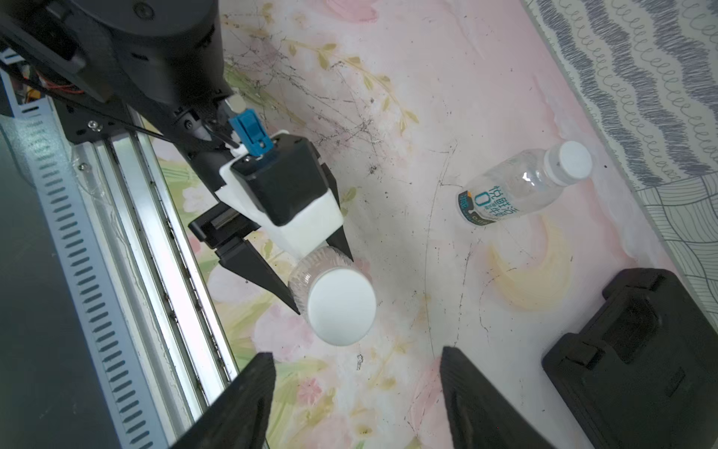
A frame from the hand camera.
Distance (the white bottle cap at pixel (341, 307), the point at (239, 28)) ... 44.4 cm.
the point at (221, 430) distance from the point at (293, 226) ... 6.8 cm.
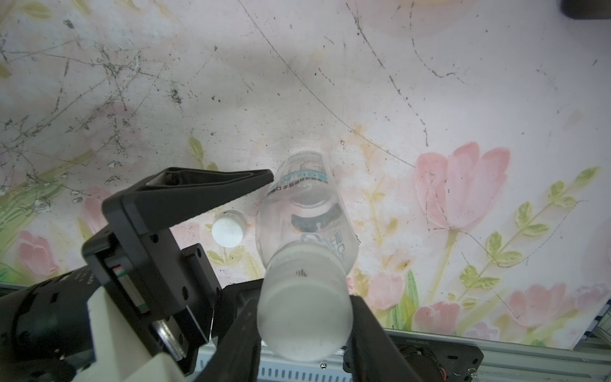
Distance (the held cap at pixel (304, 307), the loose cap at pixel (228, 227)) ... 19.9 cm.
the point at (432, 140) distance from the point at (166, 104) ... 28.7 cm.
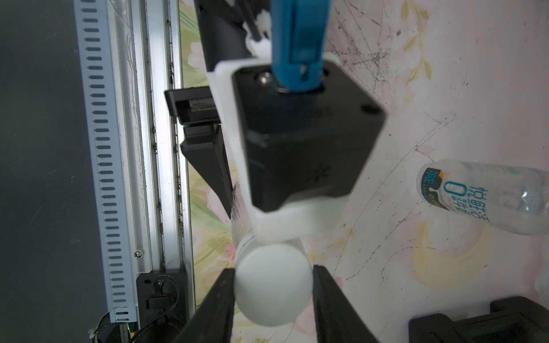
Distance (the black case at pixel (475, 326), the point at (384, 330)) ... 14.0 cm.
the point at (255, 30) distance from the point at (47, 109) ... 35.7 cm.
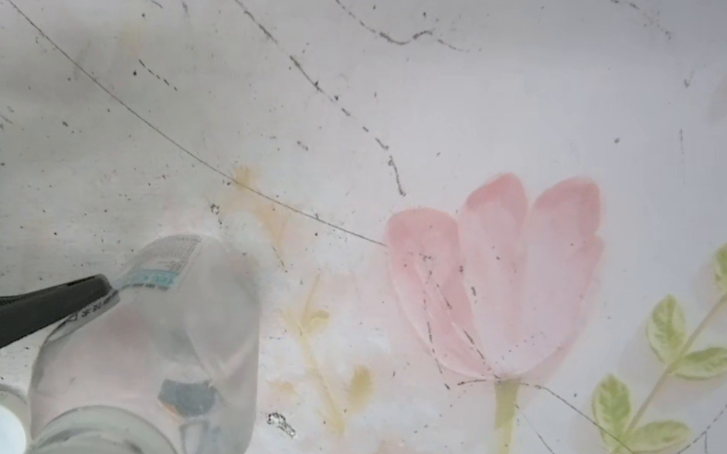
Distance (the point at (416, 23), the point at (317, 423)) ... 19.0 cm.
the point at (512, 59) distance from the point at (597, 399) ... 16.8 cm.
